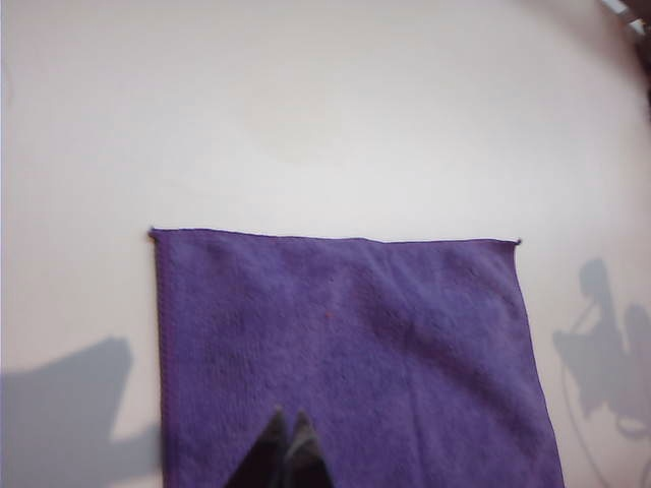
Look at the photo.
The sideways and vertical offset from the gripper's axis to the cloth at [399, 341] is 4.8 centimetres to the right and 10.9 centimetres down.
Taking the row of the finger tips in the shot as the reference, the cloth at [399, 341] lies above it.
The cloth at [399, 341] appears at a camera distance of 28.2 centimetres.
